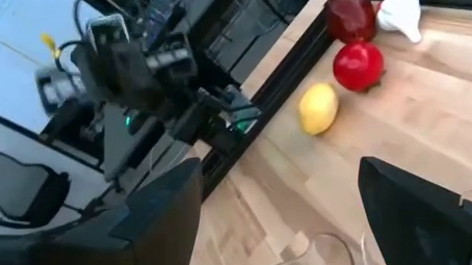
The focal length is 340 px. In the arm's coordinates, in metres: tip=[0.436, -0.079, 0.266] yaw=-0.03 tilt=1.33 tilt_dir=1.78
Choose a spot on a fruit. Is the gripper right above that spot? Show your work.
Fruit: pixel (318, 103)
Going straight down, the gripper lands: below the picture
Offset right in the picture ≈ -0.091 m
Offset up in the picture ≈ 0.310 m
Picture right, in the arm's axes = (cos(yaw), sin(yaw)) = (cos(-0.03), sin(-0.03)) = (1.000, -0.030)
Picture up, in the arm's axes = (-sin(yaw), cos(yaw)) = (0.030, 1.000)
Move = offset right · picture right + offset up · picture up = -0.091 · (1.000, -0.030) + 0.310 · (0.030, 1.000) = (-0.082, 0.313) m
Goal = tip + move = (0.436, -0.079) + (-0.082, 0.313) = (0.354, 0.234) m
Distance to move = √((-0.082)² + 0.313²) = 0.324 m
Lined up (within 0.02 m)? 0.324 ≥ 0.02, so no
